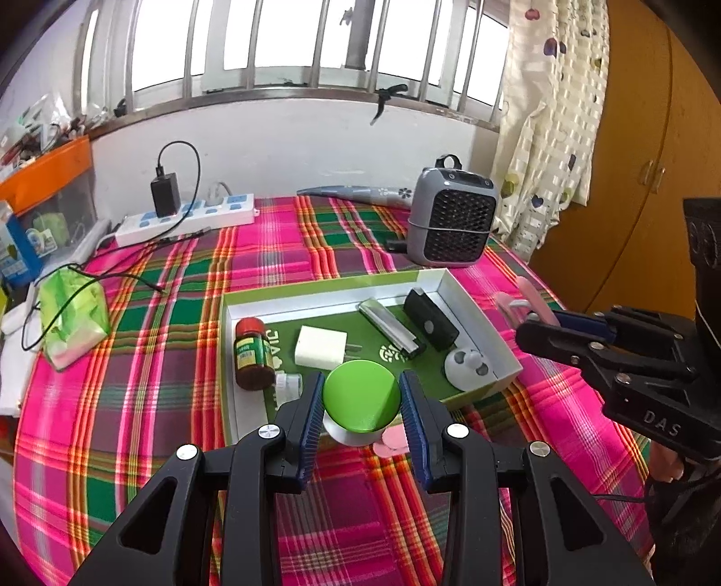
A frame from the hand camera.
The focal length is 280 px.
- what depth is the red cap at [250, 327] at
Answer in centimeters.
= 21.4
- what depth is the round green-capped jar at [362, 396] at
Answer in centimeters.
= 11.0
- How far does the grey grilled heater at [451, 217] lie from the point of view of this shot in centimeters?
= 30.9
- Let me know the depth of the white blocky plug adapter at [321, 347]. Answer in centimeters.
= 22.1
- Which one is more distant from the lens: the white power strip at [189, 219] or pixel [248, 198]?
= pixel [248, 198]
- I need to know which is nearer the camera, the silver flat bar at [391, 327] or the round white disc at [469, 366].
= round white disc
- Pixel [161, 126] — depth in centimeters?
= 37.3
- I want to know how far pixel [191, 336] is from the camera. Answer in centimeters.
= 23.2
